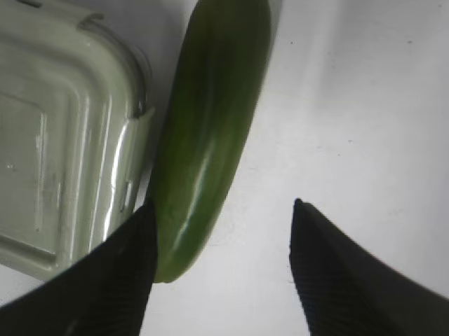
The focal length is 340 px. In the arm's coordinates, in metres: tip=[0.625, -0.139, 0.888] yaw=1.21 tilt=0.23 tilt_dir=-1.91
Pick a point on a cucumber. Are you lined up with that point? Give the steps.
Cucumber: at (210, 139)
Going straight down, the gripper lands at: (255, 137)
Gap right in the image: about -0.017 m
Gap up in the image: about 0.013 m
Image right, in the arm's axes = (cos(yaw), sin(yaw)) = (cos(1.21), sin(1.21)) = (0.353, 0.936)
Image up, in the arm's axes = (-sin(yaw), cos(yaw)) = (-0.936, 0.353)
Move = gap right * image right + gap up * image up = -0.017 * (0.353, 0.936) + 0.013 * (-0.936, 0.353) = (-0.018, -0.011) m
New position = tip + move = (0.625, -0.139) + (-0.018, -0.011) = (0.607, -0.150) m
Distance to move = sqrt((-0.018)^2 + (-0.011)^2) = 0.021 m
Lined up (within 0.02 m)? 0.021 >= 0.02, so no
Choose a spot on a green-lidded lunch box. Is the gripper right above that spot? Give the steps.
Green-lidded lunch box: at (62, 139)
Going straight down, the gripper lands at: (255, 137)
Gap right in the image: about -0.078 m
Gap up in the image: about 0.015 m
Image right, in the arm's axes = (cos(yaw), sin(yaw)) = (cos(1.21), sin(1.21)) = (0.353, 0.936)
Image up, in the arm's axes = (-sin(yaw), cos(yaw)) = (-0.936, 0.353)
Move = gap right * image right + gap up * image up = -0.078 * (0.353, 0.936) + 0.015 * (-0.936, 0.353) = (-0.042, -0.068) m
New position = tip + move = (0.625, -0.139) + (-0.042, -0.068) = (0.583, -0.207) m
Distance to move = sqrt((-0.042)^2 + (-0.068)^2) = 0.080 m
Lined up (within 0.02 m)? 0.080 >= 0.02, so no
